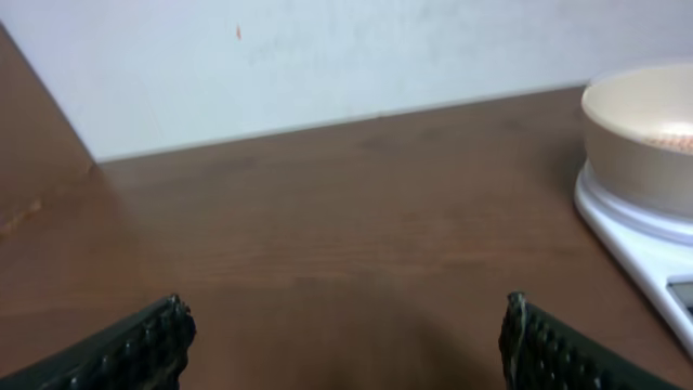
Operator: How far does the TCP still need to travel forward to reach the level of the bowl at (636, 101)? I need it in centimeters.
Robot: 25.6 cm
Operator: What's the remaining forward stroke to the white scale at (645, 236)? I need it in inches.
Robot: 5.9 in
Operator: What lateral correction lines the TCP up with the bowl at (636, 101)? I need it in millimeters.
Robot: right 265 mm
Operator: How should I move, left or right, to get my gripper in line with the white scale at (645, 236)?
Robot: right
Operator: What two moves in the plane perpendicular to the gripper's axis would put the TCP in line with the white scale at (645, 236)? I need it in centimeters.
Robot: right 22.3 cm, down 7.0 cm
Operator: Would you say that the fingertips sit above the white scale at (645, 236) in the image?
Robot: no
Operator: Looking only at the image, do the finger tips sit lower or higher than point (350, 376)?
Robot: higher
